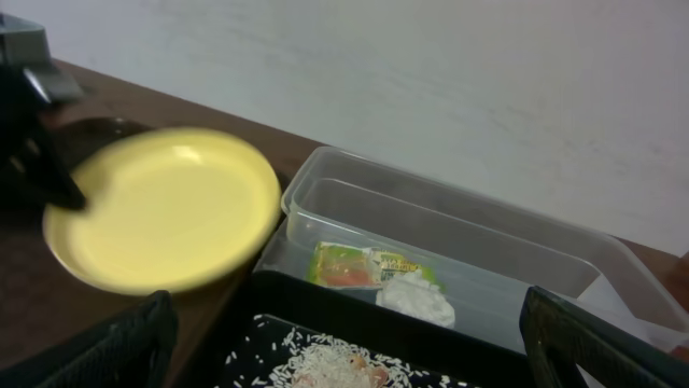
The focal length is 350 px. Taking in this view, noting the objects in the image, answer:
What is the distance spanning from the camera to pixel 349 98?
22.97 inches

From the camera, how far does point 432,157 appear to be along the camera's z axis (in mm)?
606

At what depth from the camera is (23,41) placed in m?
0.431

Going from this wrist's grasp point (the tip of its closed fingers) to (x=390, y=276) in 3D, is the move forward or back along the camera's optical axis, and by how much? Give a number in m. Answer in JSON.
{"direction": "forward", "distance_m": 0.195}

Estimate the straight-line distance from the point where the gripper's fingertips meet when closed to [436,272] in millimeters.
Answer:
196

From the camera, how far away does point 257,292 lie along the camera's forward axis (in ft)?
0.898

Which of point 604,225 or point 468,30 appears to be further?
point 604,225

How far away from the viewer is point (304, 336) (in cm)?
27.6

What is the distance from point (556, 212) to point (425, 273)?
1.511 ft

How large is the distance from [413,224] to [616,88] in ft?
1.313

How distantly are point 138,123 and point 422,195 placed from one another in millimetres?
392

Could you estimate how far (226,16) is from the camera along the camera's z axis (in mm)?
556

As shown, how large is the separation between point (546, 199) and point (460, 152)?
175 millimetres

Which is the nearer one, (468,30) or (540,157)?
(468,30)

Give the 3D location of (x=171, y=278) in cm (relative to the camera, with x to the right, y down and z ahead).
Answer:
(-13.2, 6.7, 27.0)

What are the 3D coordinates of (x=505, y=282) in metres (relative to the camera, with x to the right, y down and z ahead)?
(0.128, 0.071, 0.272)

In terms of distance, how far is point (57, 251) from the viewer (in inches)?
10.18

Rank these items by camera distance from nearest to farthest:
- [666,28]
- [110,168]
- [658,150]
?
[110,168], [666,28], [658,150]

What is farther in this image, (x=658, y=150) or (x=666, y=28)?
(x=658, y=150)

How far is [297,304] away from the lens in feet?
0.908

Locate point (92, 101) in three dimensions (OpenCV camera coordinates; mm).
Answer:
(-386, -140, 535)

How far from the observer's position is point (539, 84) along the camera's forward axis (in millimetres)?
524

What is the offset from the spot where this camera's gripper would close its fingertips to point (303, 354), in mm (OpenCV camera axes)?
(-29, 87, 168)

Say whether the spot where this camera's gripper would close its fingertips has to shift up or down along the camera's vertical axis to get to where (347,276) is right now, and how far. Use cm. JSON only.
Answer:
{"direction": "down", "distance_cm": 3.7}

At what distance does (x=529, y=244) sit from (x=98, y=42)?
2.448 ft

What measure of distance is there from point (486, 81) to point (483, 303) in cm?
38.2

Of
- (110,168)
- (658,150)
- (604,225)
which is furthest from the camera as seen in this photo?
(604,225)
